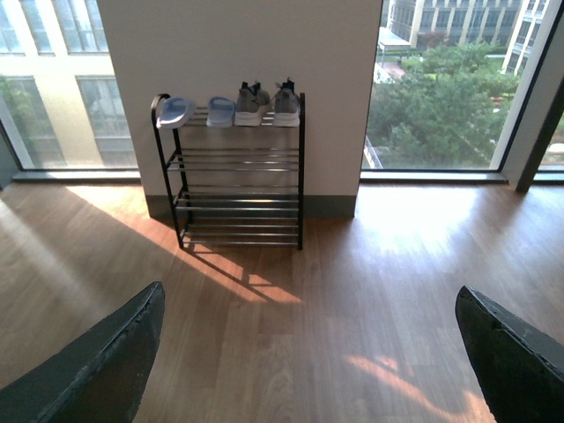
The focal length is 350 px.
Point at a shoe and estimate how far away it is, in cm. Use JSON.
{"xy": [253, 100], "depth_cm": 112.5}
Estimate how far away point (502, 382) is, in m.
0.081
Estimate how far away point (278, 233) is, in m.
1.392
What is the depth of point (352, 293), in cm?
113.5
